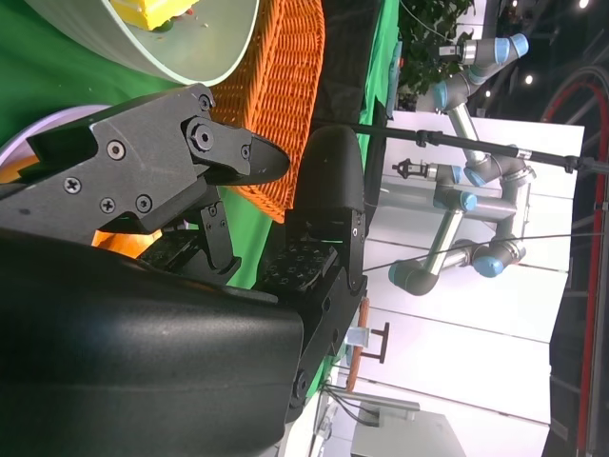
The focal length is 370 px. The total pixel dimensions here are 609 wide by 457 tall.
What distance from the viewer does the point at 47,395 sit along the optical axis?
0.193 ft

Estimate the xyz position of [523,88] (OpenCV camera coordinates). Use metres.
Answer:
(2.978, -1.930, 5.070)

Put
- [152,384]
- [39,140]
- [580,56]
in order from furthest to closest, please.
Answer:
[580,56], [39,140], [152,384]

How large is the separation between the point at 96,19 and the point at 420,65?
15.187ft

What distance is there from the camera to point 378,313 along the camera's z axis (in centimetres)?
207.1

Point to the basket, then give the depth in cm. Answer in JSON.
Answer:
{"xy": [286, 86], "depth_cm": 50.9}

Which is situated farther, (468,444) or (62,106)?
(468,444)

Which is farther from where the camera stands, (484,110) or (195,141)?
(484,110)

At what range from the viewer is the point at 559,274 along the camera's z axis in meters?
1.843

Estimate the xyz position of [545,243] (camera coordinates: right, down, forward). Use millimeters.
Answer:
(1201, 81, 1858)

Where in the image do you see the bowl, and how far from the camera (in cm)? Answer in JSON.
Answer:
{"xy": [182, 49], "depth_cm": 26.3}

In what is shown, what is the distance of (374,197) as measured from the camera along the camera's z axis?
137.4 cm

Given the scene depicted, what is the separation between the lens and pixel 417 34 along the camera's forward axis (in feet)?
13.517

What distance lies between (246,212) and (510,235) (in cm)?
150.3

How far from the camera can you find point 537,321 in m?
1.885

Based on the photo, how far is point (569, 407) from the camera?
3.955 m

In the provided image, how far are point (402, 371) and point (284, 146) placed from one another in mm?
1752

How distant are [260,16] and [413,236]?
1.808m

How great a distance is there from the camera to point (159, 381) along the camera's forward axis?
7.1 centimetres
